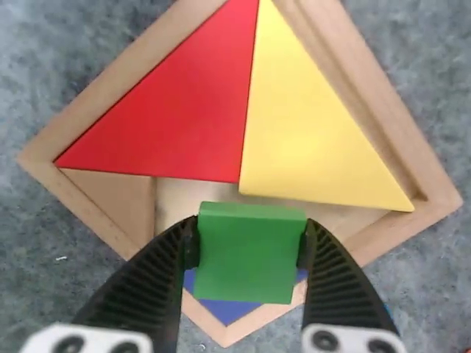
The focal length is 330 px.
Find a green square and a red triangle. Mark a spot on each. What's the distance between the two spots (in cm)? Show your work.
Green square: at (246, 253), depth ≈ 11.4 cm
Red triangle: at (177, 118), depth ≈ 11.7 cm
Gap across the image ≈ 5.3 cm
Depth gap = 11.7 - 11.4 = 0.3 cm
Total distance = √(gap across the image² + depth gap²) = √(5.3² + 0.3²) = 5.3 cm
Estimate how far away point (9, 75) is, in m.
0.125
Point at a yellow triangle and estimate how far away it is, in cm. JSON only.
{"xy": [302, 133], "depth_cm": 12.0}
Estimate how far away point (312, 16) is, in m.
0.109
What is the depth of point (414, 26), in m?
0.117
